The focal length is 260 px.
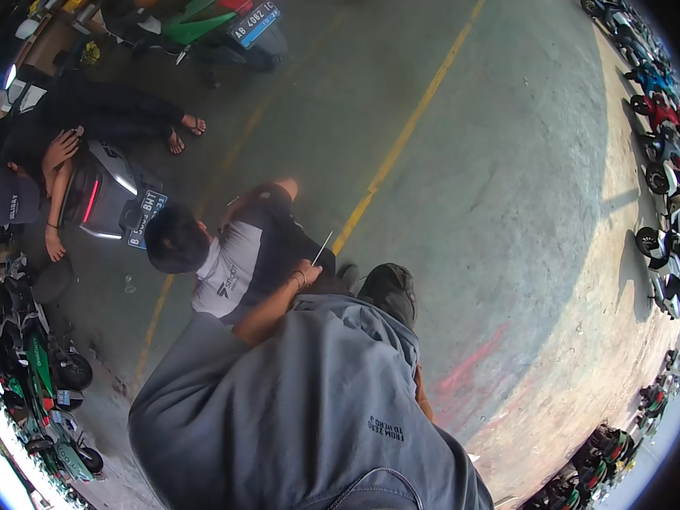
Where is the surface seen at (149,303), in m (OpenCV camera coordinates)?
(-1.352, 0.358, 1.491)

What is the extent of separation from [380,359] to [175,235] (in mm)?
638

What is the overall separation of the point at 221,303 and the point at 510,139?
1.957 meters

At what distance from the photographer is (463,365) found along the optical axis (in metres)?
1.565

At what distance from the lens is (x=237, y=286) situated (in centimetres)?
80.4

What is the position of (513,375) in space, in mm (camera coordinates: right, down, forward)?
(1405, 945, 1583)

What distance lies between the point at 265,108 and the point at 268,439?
5.270ft

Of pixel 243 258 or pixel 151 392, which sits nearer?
pixel 151 392

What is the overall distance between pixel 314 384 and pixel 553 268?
2.160 metres

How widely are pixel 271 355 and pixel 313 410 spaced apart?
8.9 centimetres

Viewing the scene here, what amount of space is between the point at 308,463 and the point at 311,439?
0.023m

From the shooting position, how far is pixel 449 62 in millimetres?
1301

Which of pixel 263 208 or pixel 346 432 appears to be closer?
pixel 346 432

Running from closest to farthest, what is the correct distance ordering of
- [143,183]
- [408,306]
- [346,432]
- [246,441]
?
1. [246,441]
2. [346,432]
3. [408,306]
4. [143,183]

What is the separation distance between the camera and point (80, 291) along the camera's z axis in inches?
57.77

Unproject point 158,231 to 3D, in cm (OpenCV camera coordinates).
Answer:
(-52.3, -6.8, 62.7)

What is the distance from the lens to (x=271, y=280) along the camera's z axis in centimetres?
82.6

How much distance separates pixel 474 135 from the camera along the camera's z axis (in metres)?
1.395

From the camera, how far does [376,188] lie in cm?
141.8

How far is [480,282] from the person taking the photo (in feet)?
4.969

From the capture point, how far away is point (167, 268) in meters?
0.651

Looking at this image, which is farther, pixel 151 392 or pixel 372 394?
pixel 372 394

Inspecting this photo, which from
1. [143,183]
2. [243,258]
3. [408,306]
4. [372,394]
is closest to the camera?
[372,394]
